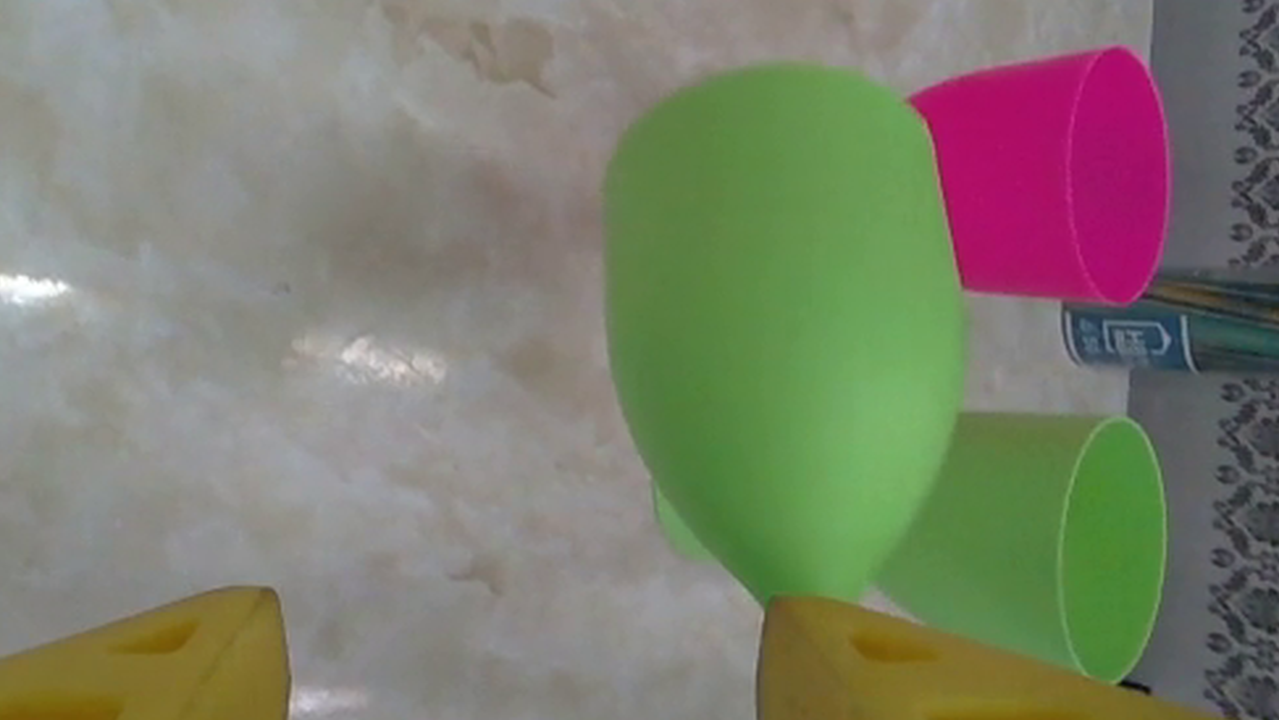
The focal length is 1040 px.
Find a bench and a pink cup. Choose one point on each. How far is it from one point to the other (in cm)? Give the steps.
Bench: pixel (90, 19), depth ≈ 29.1 cm
Pink cup: pixel (1059, 177), depth ≈ 30.6 cm
Difference in the image plane ≈ 28.6 cm
Depth difference = 30.6 - 29.1 = 1.5 cm
Total distance = √(difference in the image plane² + depth difference²) = √(28.6² + 1.5²) = 28.6 cm
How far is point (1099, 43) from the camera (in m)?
0.711
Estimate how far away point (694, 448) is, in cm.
20.1
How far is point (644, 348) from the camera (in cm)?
21.5
